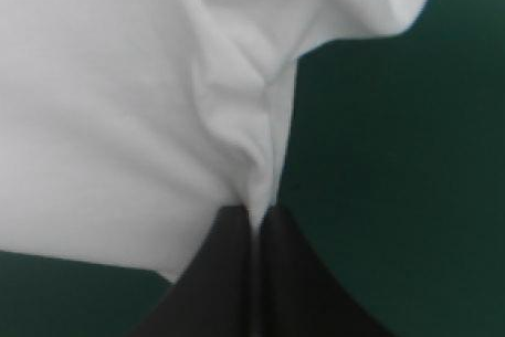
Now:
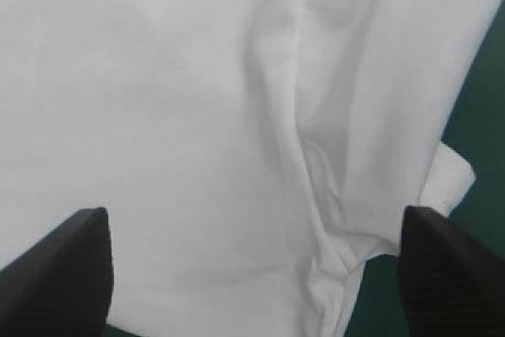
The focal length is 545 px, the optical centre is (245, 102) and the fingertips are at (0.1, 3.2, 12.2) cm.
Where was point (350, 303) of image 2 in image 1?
[282, 136]
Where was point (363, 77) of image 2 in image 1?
out of view
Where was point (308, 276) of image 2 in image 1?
[199, 104]
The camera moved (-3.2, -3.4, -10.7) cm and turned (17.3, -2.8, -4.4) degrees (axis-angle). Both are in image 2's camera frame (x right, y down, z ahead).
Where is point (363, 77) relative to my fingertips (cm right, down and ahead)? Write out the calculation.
Match in image 1: out of view, so can't triangulate
Depth by eye ≈ 18.2 cm
Right of the camera = (x − centre x) × depth ÷ focal length = (363 − 245) × 18.2 ÷ 545 = 3.9 cm
Down from the camera = (y − centre y) × depth ÷ focal length = (77 − 102) × 18.2 ÷ 545 = -0.8 cm
Offset = (right, down, depth) − fingertips = (3.9, -0.8, 18.2) − (0.1, 3.2, 12.2) = (3.8, -4.0, 6.0) cm
Between the fingers? no
